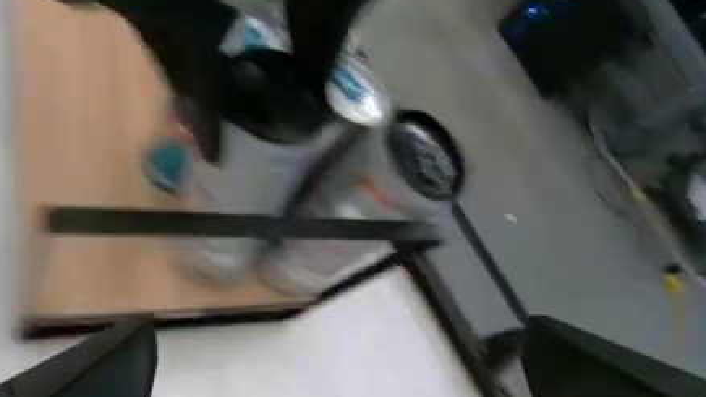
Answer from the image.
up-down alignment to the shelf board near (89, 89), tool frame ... up 4 centimetres
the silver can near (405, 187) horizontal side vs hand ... right
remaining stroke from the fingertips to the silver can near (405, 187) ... 16 centimetres
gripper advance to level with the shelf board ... 29 centimetres
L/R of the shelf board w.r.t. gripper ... left
